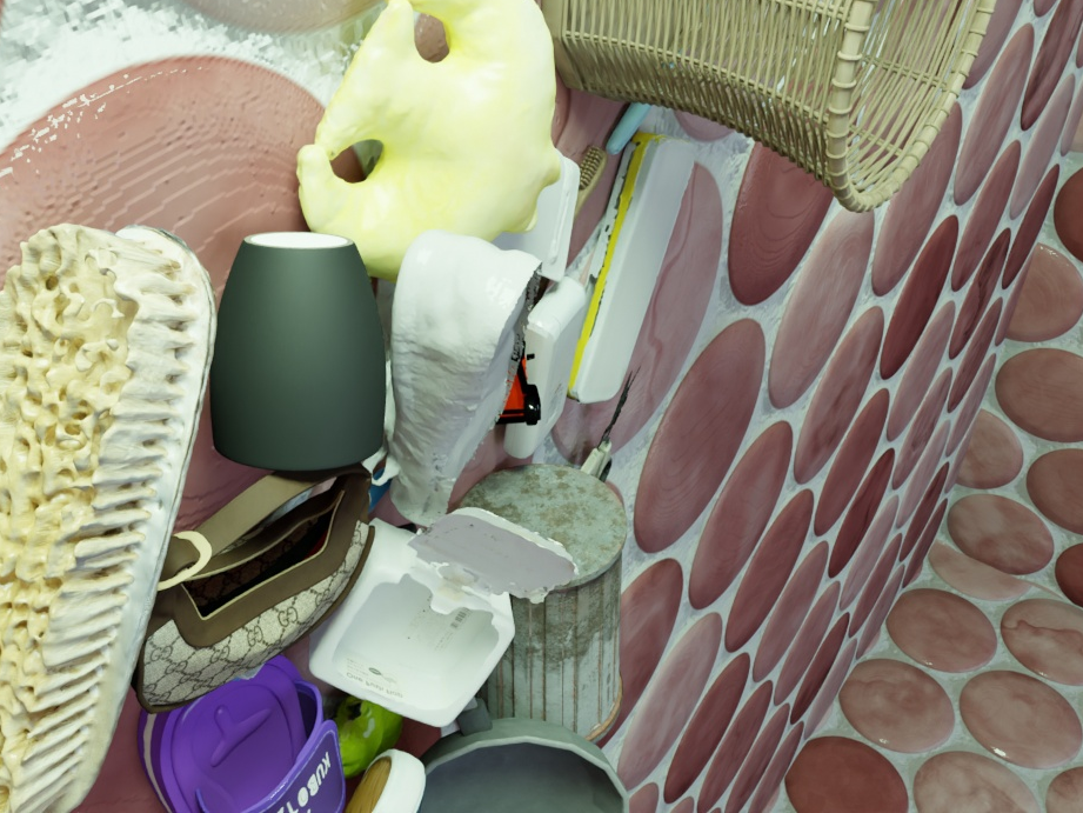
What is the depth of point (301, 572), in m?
0.636
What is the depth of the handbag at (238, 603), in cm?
53.9
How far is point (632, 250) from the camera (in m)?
0.798
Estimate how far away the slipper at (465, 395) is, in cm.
60.2
